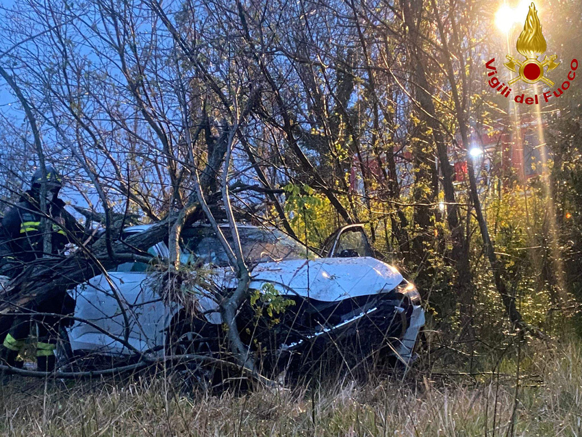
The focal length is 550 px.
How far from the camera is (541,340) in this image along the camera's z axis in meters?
5.97

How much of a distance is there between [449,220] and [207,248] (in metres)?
3.90

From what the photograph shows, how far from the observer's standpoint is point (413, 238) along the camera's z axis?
295 inches

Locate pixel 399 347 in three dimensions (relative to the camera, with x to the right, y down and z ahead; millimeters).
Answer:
(947, 1126, 4758)

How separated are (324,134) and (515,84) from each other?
3736 millimetres

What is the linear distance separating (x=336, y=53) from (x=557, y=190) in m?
3.72

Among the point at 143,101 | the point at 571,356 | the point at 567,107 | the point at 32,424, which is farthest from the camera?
the point at 567,107

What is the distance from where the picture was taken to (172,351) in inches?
168

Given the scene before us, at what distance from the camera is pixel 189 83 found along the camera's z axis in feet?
19.9

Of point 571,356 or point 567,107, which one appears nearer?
point 571,356

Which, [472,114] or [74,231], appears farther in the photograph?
[472,114]

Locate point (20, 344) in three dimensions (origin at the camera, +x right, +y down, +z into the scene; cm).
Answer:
(-225, 105, 455)

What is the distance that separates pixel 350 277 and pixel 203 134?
3.03m

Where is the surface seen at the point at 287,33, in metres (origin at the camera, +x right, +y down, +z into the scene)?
(-0.05, -2.46, 7.24)

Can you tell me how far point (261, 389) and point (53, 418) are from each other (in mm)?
1391

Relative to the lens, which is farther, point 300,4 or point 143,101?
point 300,4

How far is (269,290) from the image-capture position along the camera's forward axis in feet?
14.0

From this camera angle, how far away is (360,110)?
8367 mm

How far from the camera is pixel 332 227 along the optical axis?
24.6 ft

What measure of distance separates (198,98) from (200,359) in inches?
123

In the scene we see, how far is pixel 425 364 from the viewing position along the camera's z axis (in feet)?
15.3

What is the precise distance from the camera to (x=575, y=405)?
3.72m

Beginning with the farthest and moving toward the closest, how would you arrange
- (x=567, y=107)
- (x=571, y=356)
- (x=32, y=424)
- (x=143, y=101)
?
1. (x=567, y=107)
2. (x=143, y=101)
3. (x=571, y=356)
4. (x=32, y=424)
